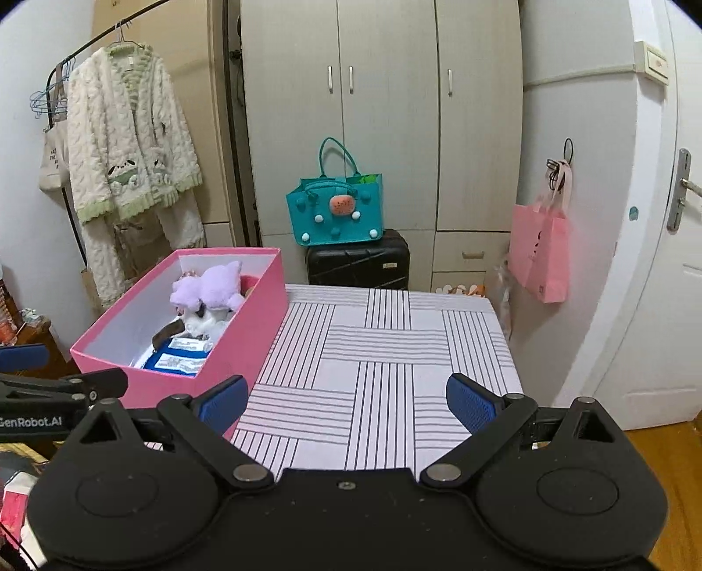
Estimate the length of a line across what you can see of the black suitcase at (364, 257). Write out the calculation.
Physical size: about 34.7 cm
Opposite edges: (306, 254), (409, 260)
Size in the image = sqrt((409 - 306)^2 + (260 - 254)^2) = 103 px
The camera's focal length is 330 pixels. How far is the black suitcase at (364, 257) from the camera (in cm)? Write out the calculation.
Depth = focal length * physical size / size in the image = 330 * 34.7 / 103 = 111.2 cm
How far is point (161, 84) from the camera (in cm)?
86.6
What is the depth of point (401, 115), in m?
1.012
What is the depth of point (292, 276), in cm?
135.8
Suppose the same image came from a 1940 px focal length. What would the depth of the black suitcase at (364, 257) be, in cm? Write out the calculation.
Depth = focal length * physical size / size in the image = 1940 * 34.7 / 103 = 653.6 cm
